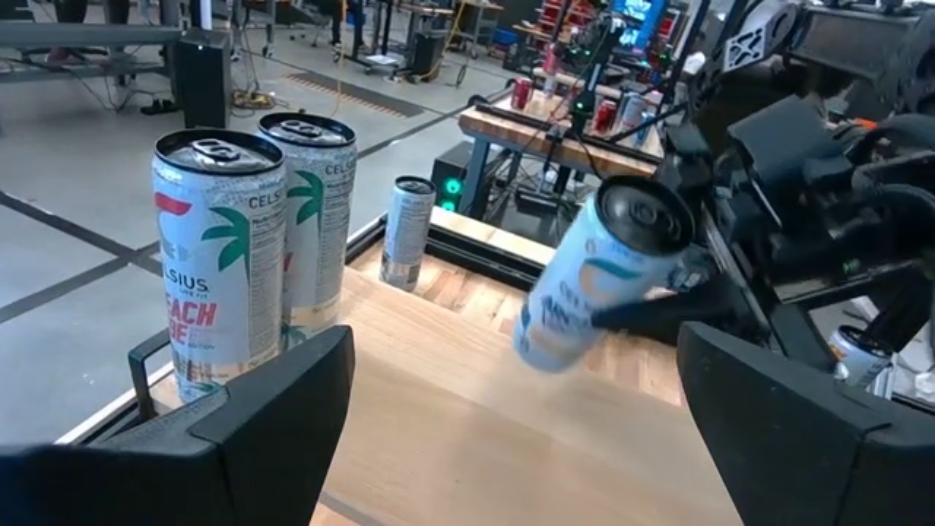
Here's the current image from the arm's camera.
<question>To put the glossy metal can at (862, 352) at the image centre by turning the camera, should the camera turn right or left?</question>
<answer>Right.</answer>
<question>From which side of the photo should a sideways-moving cover start so that the Arctic can at (628, 238) stays visible longer than the glossy metal can at (862, 352), left or right?</question>
<answer>Right.</answer>
